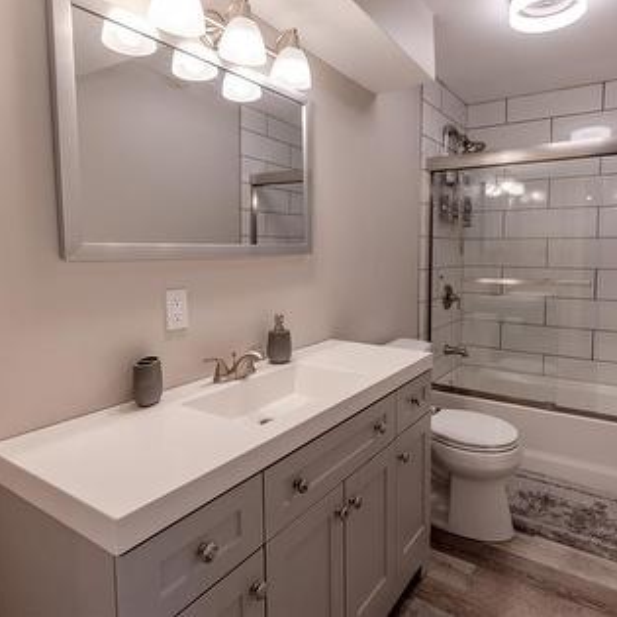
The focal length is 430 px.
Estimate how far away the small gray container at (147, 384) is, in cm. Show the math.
Edge pixels: (147, 355), (147, 407)
Real size ≈ 13.3 cm
Size in pixels = 407 − 355 = 52 px
Depth = focal length × real size / size in pixels = 430 × 13.3 / 52 = 110.0 cm
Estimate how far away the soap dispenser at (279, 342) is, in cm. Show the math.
Edge pixels: (279, 313), (279, 364)
Real size ≈ 17.8 cm
Size in pixels = 364 − 313 = 51 px
Depth = focal length × real size / size in pixels = 430 × 17.8 / 51 = 150.1 cm
